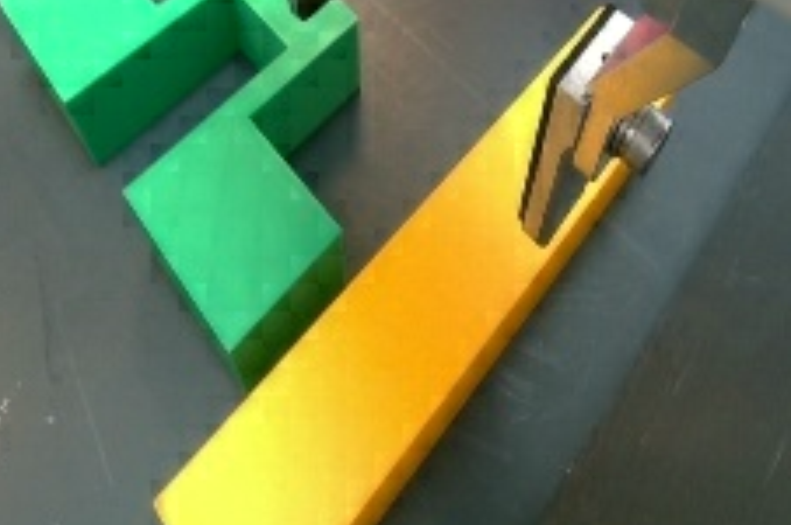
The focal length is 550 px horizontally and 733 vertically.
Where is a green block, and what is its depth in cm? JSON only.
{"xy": [257, 257], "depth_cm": 17.2}
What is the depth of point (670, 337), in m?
0.180
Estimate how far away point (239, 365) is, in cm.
16.6
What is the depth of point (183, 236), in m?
0.174
